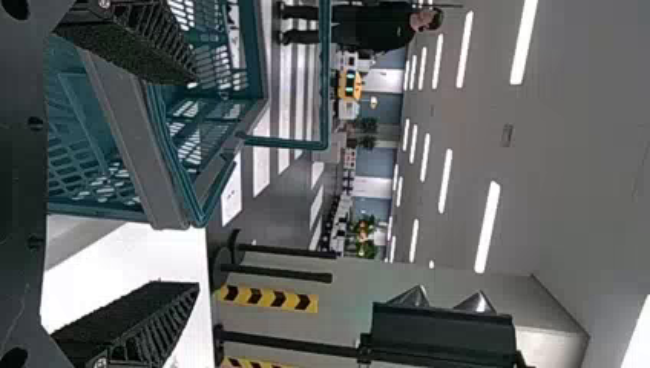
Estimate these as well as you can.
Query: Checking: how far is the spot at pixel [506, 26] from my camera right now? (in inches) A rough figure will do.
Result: That's 163 in.
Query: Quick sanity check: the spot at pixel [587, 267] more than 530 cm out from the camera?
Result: No
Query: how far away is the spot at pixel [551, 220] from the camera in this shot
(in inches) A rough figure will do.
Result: About 111 in from the camera.
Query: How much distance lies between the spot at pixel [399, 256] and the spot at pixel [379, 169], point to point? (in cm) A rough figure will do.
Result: Close to 401 cm.
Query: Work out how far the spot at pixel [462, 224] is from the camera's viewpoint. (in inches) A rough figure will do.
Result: 205 in, roughly.
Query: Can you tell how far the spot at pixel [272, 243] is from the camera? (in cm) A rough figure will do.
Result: It's about 414 cm away.
